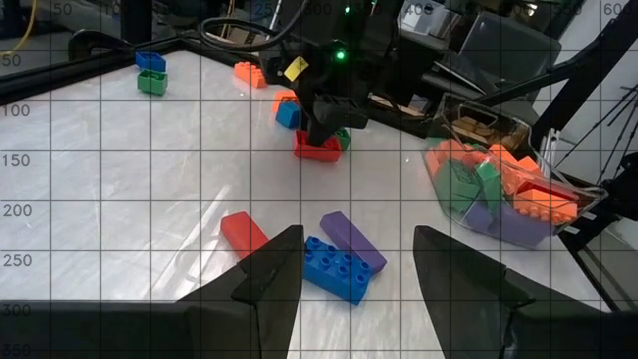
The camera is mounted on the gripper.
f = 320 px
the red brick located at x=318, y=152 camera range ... 44.5 cm
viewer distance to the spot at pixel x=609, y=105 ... 282.1 cm
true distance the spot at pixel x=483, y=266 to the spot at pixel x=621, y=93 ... 379.8 cm
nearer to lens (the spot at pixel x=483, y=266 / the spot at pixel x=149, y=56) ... the spot at pixel x=483, y=266
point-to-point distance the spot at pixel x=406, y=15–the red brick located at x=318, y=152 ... 69.5 cm
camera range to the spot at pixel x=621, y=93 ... 276.6 cm
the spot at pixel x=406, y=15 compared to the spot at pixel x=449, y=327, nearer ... the spot at pixel x=449, y=327
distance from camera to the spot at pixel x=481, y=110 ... 59.0 cm
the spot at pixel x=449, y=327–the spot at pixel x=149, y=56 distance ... 56.4 cm
